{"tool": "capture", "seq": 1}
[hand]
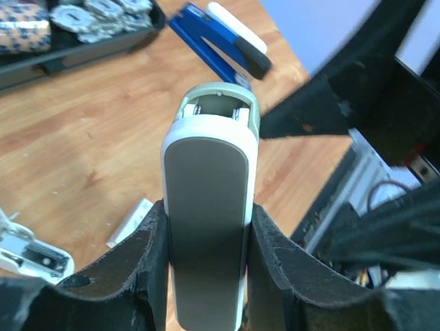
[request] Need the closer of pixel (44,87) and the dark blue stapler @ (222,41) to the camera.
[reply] pixel (44,87)
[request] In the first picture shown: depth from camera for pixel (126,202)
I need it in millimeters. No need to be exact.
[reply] around 356 millimeters
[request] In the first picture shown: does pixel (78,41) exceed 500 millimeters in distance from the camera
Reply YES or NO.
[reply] NO
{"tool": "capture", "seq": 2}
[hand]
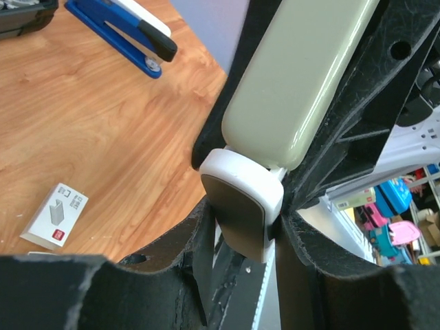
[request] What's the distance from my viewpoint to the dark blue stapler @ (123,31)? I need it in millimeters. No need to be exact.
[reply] around 437 millimeters
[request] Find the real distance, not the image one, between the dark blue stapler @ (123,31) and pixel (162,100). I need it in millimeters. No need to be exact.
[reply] around 109 millimeters
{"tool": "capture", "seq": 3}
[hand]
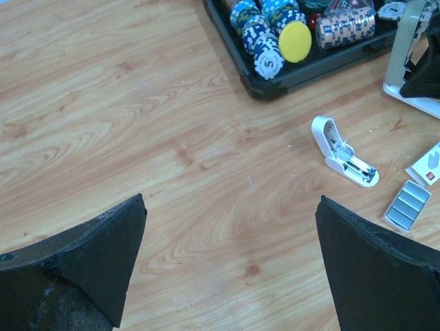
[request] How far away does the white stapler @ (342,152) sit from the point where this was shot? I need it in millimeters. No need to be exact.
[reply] around 352 millimeters
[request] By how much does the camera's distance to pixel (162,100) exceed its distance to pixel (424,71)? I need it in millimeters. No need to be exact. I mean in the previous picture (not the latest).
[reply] around 245 millimeters
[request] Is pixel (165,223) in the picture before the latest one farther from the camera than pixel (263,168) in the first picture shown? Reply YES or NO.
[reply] NO
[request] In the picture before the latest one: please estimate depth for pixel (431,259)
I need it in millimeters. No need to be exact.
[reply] around 3568 millimeters
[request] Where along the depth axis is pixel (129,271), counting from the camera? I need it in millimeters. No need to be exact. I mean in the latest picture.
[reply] around 128 millimeters
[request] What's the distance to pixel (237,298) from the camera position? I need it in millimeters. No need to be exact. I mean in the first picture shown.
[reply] around 144 millimeters
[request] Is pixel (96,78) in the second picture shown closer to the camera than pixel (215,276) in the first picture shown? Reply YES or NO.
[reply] NO
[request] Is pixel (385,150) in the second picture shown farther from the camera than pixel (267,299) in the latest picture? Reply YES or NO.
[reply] YES
